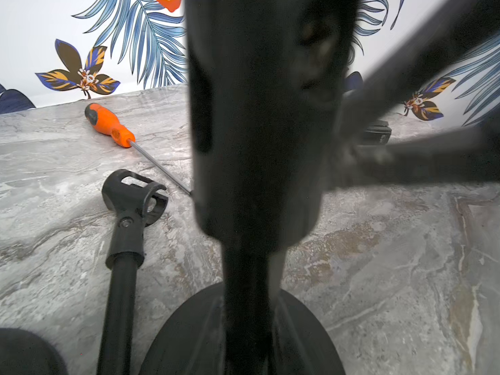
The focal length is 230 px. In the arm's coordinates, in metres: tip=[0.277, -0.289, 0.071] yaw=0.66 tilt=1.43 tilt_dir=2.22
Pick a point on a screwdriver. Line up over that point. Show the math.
Screwdriver: pixel (105, 122)
Where the gripper would land: (241, 372)
Gap right in the picture ~ -0.198 m
Gap up in the picture ~ 0.252 m
Picture right, in the arm's axes = (cos(yaw), sin(yaw)) = (cos(0.66), sin(0.66)) = (0.790, 0.613)
Picture up, in the arm's axes = (-sin(yaw), cos(yaw)) = (-0.613, 0.790)
Move = gap right * picture right + gap up * picture up = -0.198 * (0.790, 0.613) + 0.252 * (-0.613, 0.790) = (-0.311, 0.078) m
New position = tip + move = (0.277, -0.289) + (-0.311, 0.078) = (-0.034, -0.211) m
Length of the move = sqrt((-0.311)**2 + 0.078**2) = 0.321 m
Already lined up (within 0.02 m)? 0.321 >= 0.02, so no
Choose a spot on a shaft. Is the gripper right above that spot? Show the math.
Shaft: pixel (164, 170)
Where the gripper would land: (241, 372)
Gap right in the picture ~ -0.098 m
Gap up in the picture ~ 0.177 m
Picture right, in the arm's axes = (cos(yaw), sin(yaw)) = (cos(0.66), sin(0.66)) = (0.790, 0.613)
Picture up, in the arm's axes = (-sin(yaw), cos(yaw)) = (-0.613, 0.790)
Move = gap right * picture right + gap up * picture up = -0.098 * (0.790, 0.613) + 0.177 * (-0.613, 0.790) = (-0.186, 0.080) m
New position = tip + move = (0.277, -0.289) + (-0.186, 0.080) = (0.091, -0.209) m
Length of the move = sqrt((-0.186)**2 + 0.080**2) = 0.202 m
Lined up (within 0.02 m)? 0.202 >= 0.02, so no
